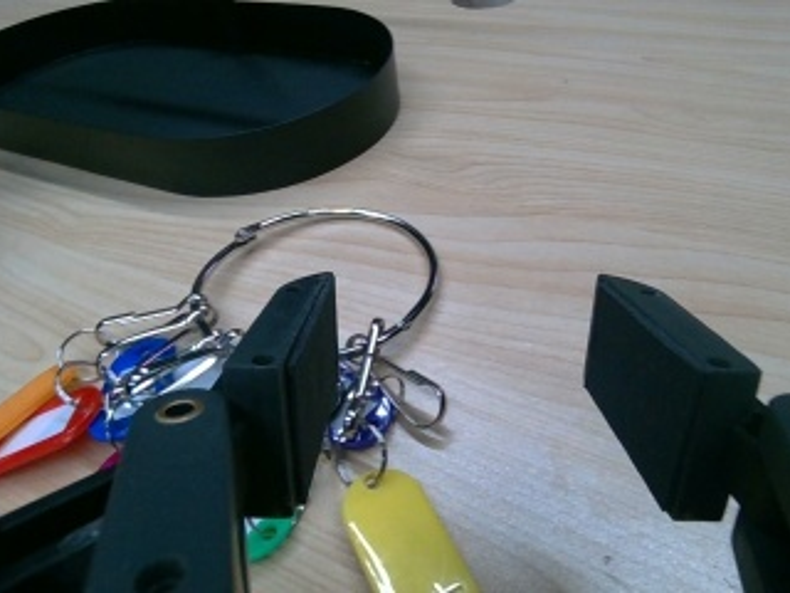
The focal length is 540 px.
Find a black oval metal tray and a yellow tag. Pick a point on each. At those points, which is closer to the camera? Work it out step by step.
Black oval metal tray: at (211, 100), depth ≈ 31.8 cm
Yellow tag: at (411, 559), depth ≈ 12.3 cm
Compare the depths: 12.3 < 31.8
Answer: yellow tag
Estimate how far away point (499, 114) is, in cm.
27.6
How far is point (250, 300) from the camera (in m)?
0.196
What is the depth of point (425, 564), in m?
0.122
